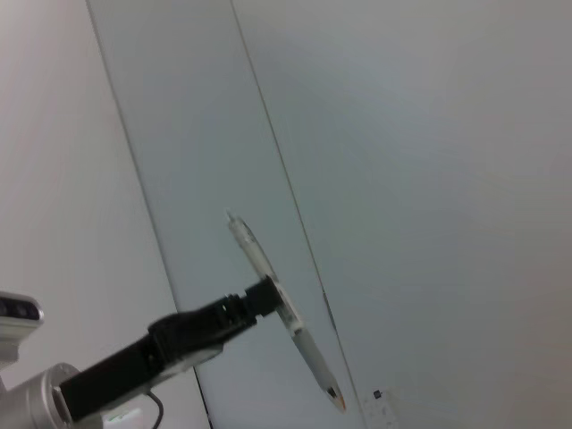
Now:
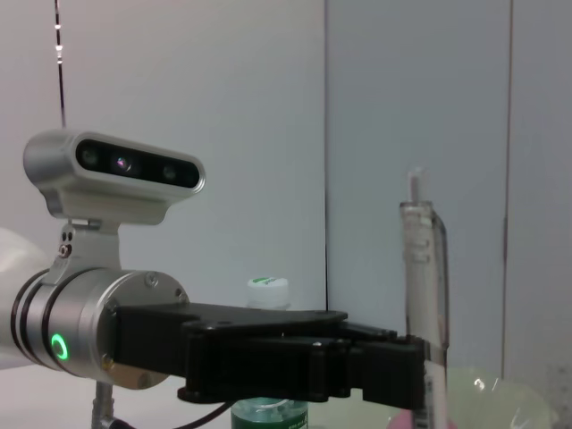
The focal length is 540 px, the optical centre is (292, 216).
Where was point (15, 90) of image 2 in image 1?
out of view
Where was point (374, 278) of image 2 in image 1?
[243, 383]
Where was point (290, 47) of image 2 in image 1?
[110, 199]
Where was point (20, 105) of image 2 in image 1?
out of view
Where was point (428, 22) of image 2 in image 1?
[219, 155]
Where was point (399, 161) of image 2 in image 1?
[232, 271]
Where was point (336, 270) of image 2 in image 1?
[209, 388]
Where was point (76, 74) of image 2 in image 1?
out of view
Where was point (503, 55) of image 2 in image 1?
[280, 169]
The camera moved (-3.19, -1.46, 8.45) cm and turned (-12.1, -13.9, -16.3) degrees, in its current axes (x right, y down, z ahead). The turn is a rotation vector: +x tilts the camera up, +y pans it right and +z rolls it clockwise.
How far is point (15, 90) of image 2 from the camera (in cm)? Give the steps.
In image 1: out of view, so can't triangulate
Estimated depth ≈ 69.0 cm
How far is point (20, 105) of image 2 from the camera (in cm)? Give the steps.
In image 1: out of view, so can't triangulate
Estimated depth ≈ 69.4 cm
